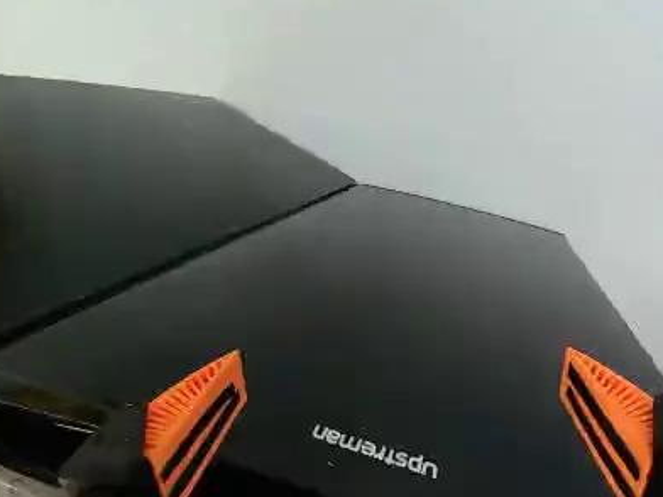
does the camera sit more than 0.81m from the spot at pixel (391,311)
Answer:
No.
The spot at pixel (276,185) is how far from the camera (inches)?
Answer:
The depth is 26.4in.
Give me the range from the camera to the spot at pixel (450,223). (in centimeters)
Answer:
It's roughly 69.4cm from the lens.
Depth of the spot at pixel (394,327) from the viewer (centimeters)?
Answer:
Roughly 32.1cm.
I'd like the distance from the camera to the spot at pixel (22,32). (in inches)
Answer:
46.1in.
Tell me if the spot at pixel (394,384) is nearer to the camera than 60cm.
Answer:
Yes.
